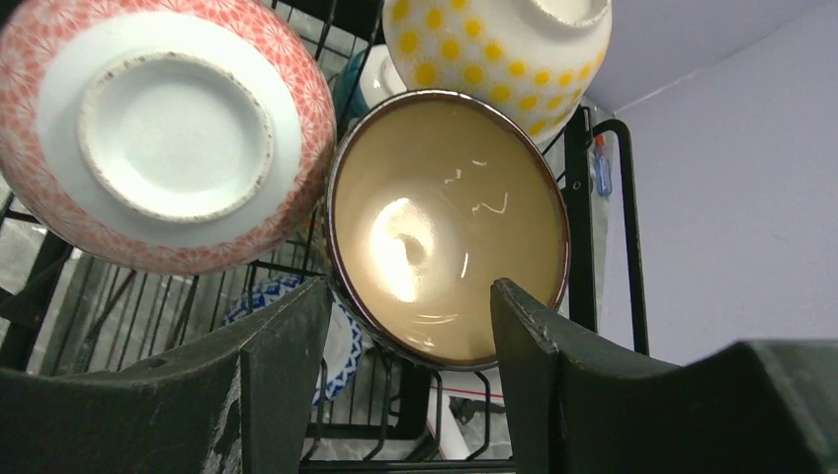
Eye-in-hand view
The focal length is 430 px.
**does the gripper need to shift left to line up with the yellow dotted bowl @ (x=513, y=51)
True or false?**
false

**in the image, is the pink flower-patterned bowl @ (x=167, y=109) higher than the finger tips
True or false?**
True.

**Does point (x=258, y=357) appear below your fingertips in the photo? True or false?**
True.

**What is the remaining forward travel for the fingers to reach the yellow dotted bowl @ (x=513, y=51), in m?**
Roughly 0.091 m.

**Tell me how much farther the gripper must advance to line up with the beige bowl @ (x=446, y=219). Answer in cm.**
Still 5.6 cm.

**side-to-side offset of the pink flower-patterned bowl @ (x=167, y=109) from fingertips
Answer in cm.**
6.6 cm to the left.

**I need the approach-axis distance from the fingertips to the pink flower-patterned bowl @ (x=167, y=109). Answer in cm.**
I'd say 2.1 cm.

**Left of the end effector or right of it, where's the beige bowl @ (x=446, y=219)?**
I'm going with right.

